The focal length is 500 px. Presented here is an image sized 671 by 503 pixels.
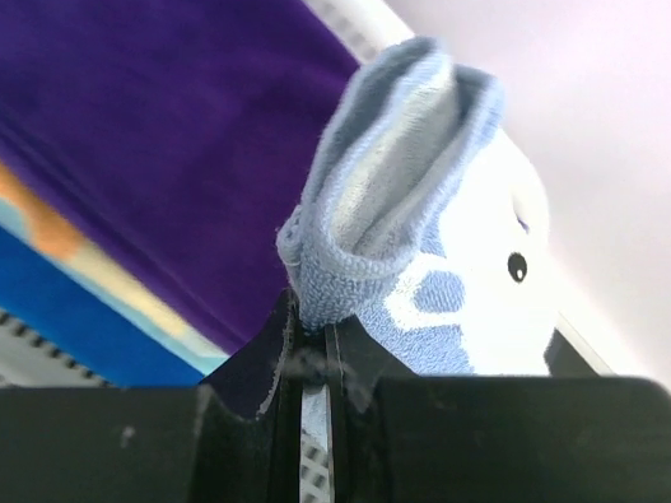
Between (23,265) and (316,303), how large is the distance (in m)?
0.168

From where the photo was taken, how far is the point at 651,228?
0.336 meters

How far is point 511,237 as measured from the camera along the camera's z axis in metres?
0.205

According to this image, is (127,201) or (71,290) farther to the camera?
(71,290)

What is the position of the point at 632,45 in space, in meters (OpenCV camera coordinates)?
(0.154, -0.107, 0.259)

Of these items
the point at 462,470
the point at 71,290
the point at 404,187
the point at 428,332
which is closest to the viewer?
the point at 462,470

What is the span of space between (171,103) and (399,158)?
129 millimetres

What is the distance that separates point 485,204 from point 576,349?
302 mm

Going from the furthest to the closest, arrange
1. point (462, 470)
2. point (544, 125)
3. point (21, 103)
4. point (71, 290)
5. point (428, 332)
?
point (544, 125) → point (71, 290) → point (21, 103) → point (428, 332) → point (462, 470)

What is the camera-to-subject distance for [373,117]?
0.438 ft

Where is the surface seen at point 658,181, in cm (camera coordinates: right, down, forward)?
(19.9, -4.3, 30.8)

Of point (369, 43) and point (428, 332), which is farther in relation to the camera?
point (369, 43)

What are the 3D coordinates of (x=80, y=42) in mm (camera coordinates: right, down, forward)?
(-103, -84, 198)

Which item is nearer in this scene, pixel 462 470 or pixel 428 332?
pixel 462 470

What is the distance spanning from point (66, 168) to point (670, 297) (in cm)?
40.2

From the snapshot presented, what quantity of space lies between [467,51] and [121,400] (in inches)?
12.77

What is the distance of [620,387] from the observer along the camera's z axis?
0.035 m

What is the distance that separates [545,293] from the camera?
0.710ft

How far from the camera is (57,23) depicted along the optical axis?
194 mm

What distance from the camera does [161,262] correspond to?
214mm

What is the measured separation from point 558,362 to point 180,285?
0.338 meters

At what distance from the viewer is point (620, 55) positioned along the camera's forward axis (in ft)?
0.870

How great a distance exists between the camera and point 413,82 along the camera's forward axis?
13.8 cm
